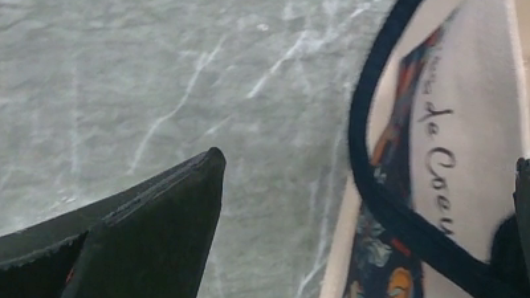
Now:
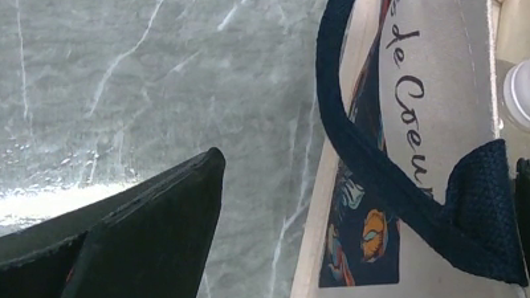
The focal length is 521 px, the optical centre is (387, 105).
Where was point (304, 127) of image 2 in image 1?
[323, 189]
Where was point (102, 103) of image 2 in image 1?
[142, 162]
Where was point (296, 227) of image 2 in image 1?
[313, 283]
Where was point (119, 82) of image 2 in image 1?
[158, 143]
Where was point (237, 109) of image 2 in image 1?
[263, 170]
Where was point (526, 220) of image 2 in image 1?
on the gripper
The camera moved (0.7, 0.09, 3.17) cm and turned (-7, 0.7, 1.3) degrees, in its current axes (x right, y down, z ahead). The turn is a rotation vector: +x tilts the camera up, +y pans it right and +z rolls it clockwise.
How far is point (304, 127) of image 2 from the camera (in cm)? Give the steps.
Match in image 1: (323, 189)
Lens distortion: small
With the camera's turn undone = (323, 189) rotated by (7, -0.7, -1.3) degrees = (319, 126)
Disparity in x = 319 - 304 = 15 px
Pixels from centre = 319 - 387 = -68 px
Depth = (focal length · move right - pixels from centre · move ahead) / disparity = (521 · 0.7 - (-68) · 3.17) / 15 = (364.7 - (-215.56)) / 15 = 580.26 / 15 = 38.7 cm
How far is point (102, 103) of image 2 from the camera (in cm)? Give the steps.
Match in image 1: (142, 162)
Lens distortion: small
With the camera's turn undone = (142, 162) rotated by (7, -0.7, -1.3) degrees = (136, 104)
Disparity in x = 136 - 102 = 34 px
Pixels from centre = 136 - 387 = -251 px
Depth = (focal length · move right - pixels from centre · move ahead) / disparity = (521 · 0.7 - (-251) · 3.17) / 34 = (364.7 - (-795.67)) / 34 = 1160.37 / 34 = 34.1 cm
